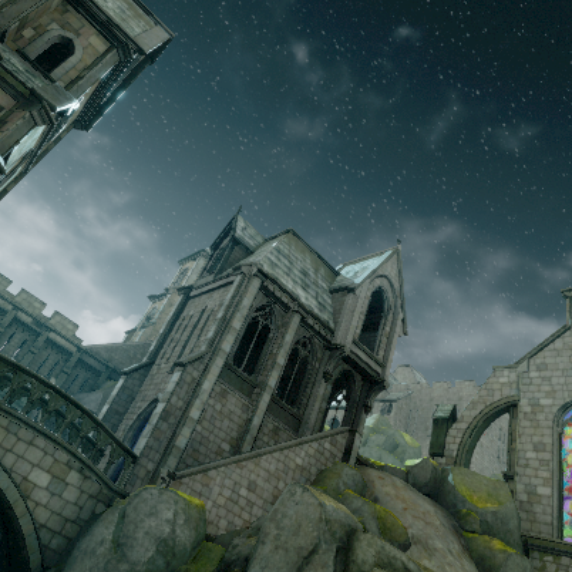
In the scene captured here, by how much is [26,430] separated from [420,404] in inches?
2194

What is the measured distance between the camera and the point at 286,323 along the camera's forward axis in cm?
2543

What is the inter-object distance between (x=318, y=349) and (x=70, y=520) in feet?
52.3

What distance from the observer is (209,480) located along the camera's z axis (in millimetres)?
18156

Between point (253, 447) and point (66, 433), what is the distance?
1476cm

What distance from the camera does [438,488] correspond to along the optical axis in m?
24.1

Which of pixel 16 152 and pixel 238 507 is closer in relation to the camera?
pixel 16 152

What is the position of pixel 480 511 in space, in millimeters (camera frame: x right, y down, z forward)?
(8639, 10045, 22178)

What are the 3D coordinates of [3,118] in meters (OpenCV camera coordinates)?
(-7.84, -4.64, 11.72)

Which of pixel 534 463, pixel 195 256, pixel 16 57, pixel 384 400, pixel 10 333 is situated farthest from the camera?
pixel 384 400

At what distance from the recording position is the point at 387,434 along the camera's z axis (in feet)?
164

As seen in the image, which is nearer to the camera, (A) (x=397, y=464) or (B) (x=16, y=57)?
(B) (x=16, y=57)

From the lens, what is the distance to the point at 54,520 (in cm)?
1390

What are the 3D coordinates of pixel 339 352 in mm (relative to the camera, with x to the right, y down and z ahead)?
(2949, 3679, 26778)

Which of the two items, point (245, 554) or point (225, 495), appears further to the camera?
point (225, 495)

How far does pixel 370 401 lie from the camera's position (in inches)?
1117

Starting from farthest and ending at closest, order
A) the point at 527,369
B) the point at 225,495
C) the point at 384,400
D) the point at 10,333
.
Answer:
the point at 384,400 > the point at 10,333 > the point at 527,369 > the point at 225,495

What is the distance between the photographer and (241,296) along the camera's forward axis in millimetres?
23527

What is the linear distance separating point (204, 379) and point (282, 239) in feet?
38.1

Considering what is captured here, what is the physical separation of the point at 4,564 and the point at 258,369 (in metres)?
12.8

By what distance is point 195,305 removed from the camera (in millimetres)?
28019

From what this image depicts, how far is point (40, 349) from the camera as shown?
33.8 metres

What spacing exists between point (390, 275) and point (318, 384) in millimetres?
9644
